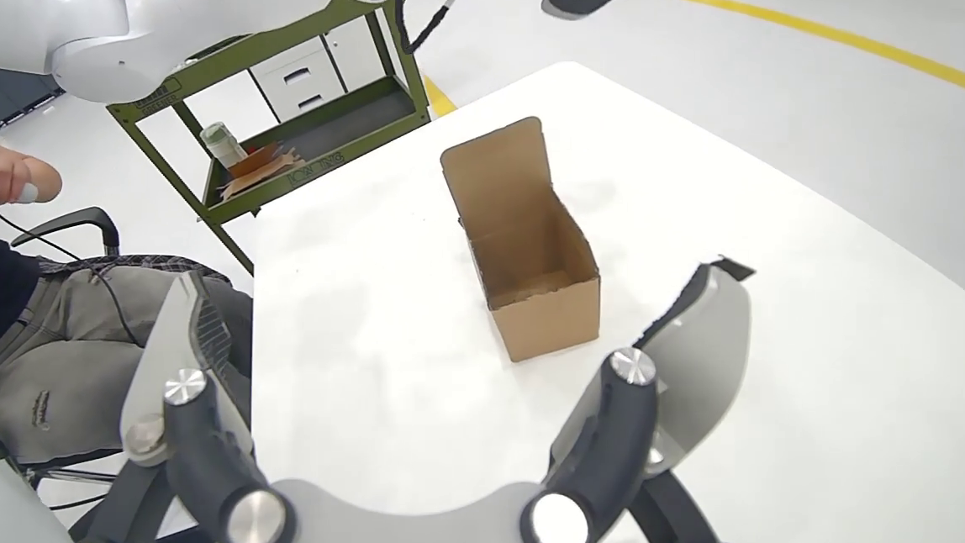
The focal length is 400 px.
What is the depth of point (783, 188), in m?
0.37
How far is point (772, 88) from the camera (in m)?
1.28
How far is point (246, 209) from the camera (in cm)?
100.1
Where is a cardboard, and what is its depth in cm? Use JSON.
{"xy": [537, 271], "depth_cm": 39.6}
